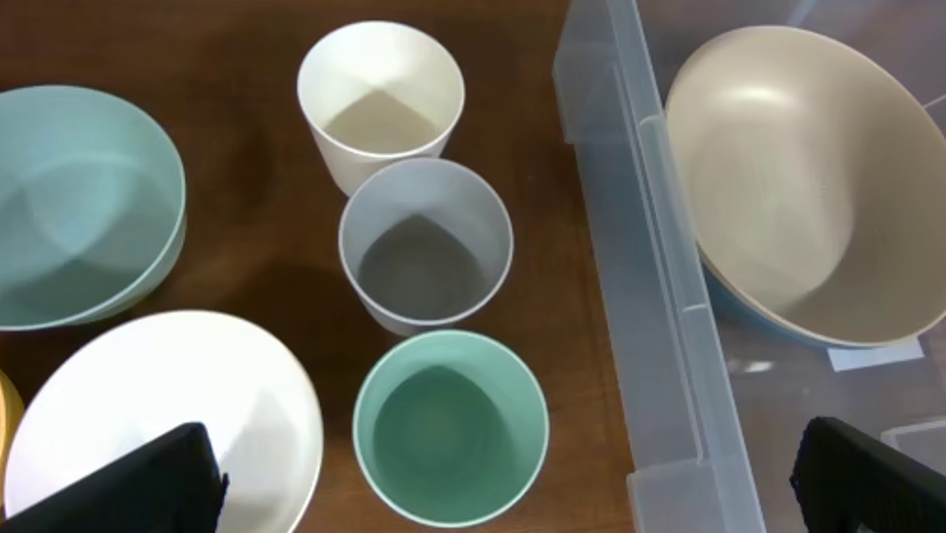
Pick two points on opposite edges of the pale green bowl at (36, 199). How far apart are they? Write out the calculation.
Actual size ≈ 11.7 cm
Opposite edges: (50, 86), (50, 328)
Size in the image = 328 - 86 = 242 px
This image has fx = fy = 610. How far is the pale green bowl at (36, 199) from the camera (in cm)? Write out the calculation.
Distance from the camera = focal length × actual size / size in the image = 610 × 11.7 / 242 = 29.5 cm
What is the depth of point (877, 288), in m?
0.363
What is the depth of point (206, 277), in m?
0.322
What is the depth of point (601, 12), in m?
0.292
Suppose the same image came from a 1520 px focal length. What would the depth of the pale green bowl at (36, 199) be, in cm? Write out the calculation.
Distance from the camera = focal length × actual size / size in the image = 1520 × 11.7 / 242 = 73.5 cm
